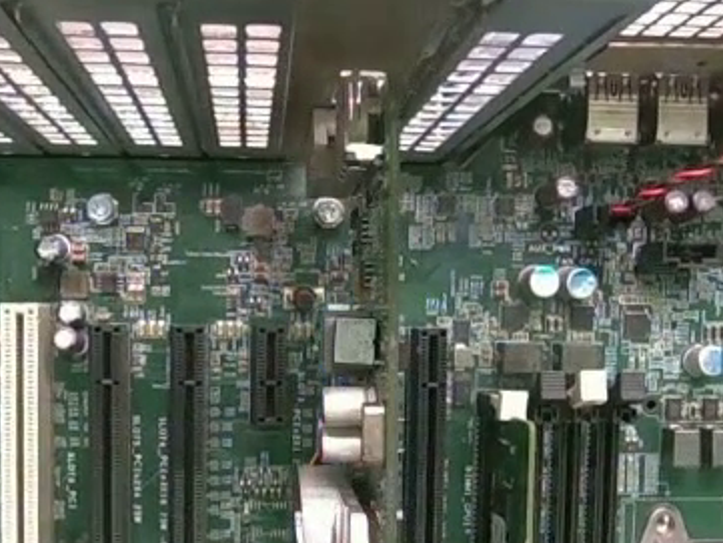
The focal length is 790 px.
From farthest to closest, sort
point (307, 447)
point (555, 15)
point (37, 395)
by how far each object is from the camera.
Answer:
point (307, 447)
point (37, 395)
point (555, 15)

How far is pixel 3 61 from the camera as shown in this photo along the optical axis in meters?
0.126

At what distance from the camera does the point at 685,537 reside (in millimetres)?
216

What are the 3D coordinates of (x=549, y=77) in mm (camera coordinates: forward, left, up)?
(145, -32, 33)

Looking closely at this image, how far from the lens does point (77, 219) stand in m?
0.199

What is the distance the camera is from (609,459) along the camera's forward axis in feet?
0.693

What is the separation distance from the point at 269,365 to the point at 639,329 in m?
0.100

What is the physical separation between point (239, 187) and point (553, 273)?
0.084m

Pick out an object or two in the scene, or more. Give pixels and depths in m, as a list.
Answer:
- thin black gpu card (337, 541): 0.121 m
- green motherboard (147, 281): 0.201 m

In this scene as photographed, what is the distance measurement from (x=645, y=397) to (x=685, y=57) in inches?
3.41

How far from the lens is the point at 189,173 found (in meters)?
0.204

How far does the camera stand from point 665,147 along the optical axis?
8.22 inches

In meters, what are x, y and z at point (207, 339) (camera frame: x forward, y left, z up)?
(0.201, 0.040, -0.018)

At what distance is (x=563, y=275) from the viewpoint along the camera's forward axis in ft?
0.692

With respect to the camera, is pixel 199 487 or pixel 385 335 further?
pixel 199 487

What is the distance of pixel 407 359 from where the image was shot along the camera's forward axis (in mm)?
207

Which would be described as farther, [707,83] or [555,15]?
[707,83]

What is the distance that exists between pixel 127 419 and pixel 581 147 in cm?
13.6
